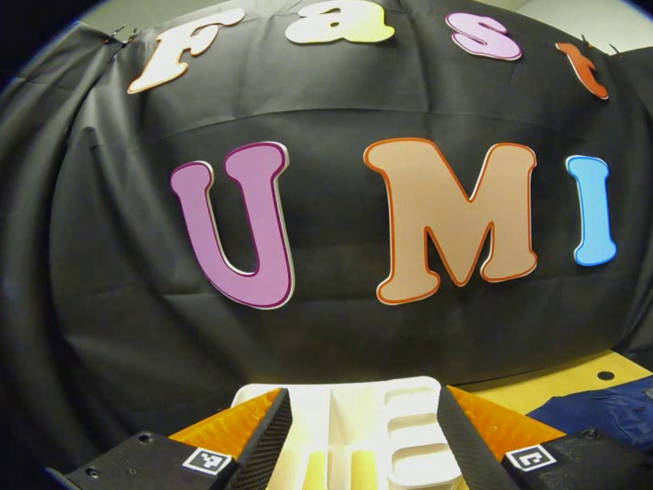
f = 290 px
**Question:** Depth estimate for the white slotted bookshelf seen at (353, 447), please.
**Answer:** 16.1 inches from the camera.

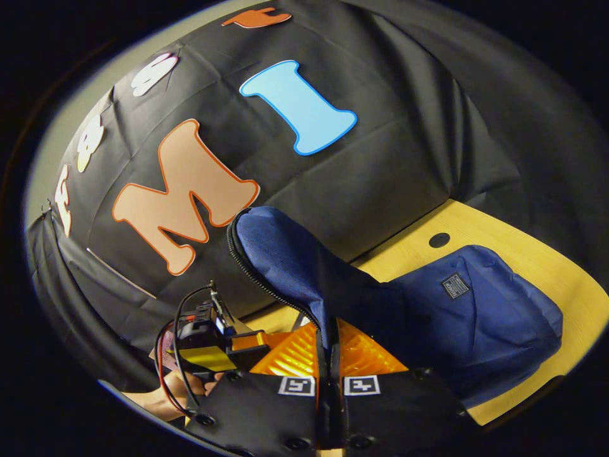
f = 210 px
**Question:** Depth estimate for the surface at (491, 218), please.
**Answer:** 12.7 inches from the camera.

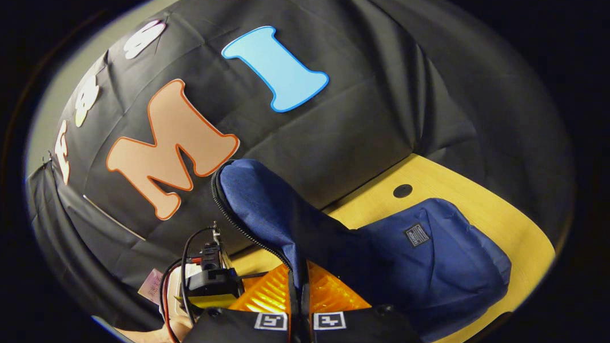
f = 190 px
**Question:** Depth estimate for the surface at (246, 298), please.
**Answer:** 2.9 inches from the camera.

